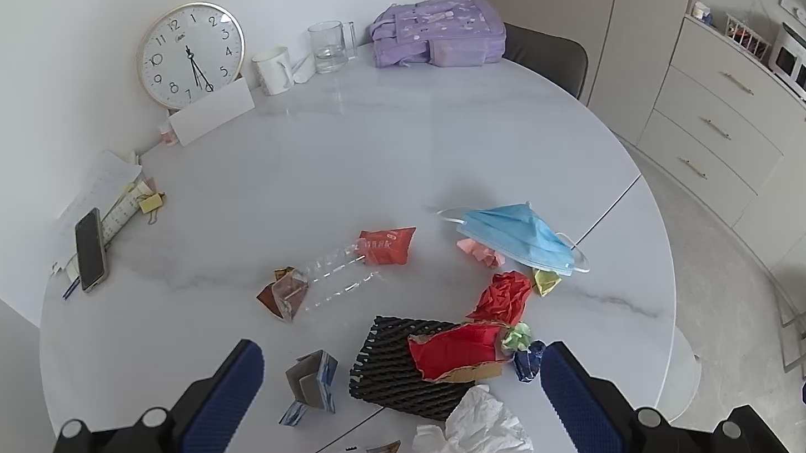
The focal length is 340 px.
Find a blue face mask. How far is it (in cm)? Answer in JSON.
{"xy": [515, 237], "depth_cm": 38.1}
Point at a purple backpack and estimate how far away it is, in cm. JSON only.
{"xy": [438, 31], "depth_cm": 68.3}
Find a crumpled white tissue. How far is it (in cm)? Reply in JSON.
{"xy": [476, 434], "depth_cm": 28.4}
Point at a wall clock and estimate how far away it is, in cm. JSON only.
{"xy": [190, 54], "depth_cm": 55.2}
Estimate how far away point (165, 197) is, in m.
0.536
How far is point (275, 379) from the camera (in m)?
0.348
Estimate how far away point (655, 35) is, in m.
1.101
